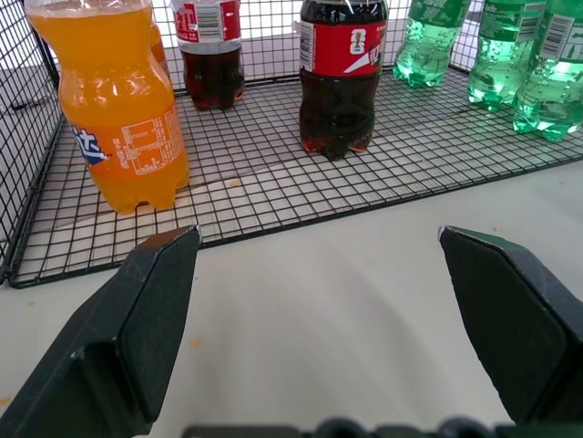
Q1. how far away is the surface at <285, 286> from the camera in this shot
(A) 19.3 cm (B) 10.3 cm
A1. (A)

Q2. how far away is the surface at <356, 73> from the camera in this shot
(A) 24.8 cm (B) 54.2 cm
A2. (A)

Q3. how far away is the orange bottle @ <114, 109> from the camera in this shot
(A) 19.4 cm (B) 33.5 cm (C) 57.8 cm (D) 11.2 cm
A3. (A)

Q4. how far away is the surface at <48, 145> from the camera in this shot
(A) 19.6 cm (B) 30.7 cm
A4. (B)

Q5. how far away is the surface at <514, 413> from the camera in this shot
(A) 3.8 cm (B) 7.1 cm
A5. (B)

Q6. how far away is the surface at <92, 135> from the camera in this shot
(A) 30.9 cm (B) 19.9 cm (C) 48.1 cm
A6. (B)

